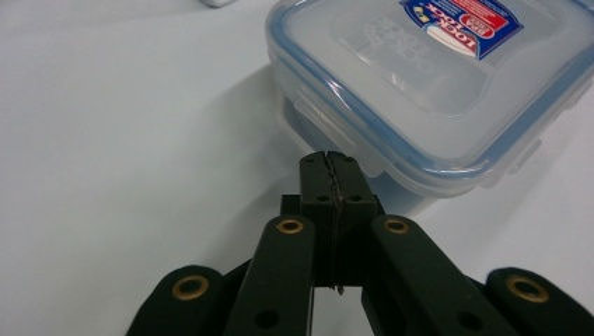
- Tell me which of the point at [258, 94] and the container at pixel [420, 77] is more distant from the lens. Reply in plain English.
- Between the point at [258, 94] and the container at pixel [420, 77], the greater distance from the camera belongs to the point at [258, 94].
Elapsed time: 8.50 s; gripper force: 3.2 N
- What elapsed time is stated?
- 8.50 s
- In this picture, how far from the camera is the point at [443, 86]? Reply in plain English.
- The distance from the camera to the point at [443, 86] is 10 cm.
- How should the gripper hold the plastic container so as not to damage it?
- Firmly but gently, without crushing it.
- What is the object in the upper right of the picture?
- It is a clear plastic food container with a lid.
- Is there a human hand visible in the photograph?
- No, there is no human hand visible in the photograph.
